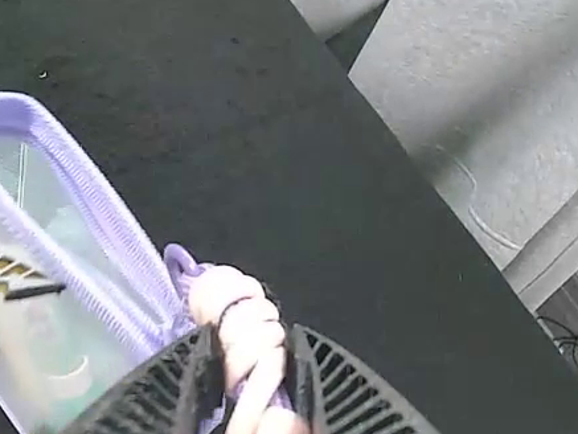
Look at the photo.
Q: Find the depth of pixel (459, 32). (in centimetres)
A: 61.4 centimetres
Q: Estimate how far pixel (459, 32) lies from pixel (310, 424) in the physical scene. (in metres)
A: 0.581 metres
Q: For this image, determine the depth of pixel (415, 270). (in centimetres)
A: 42.5 centimetres
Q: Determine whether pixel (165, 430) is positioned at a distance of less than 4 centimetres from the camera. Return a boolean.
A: false
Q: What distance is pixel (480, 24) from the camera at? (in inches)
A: 23.6 inches
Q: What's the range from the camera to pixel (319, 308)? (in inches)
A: 15.2 inches
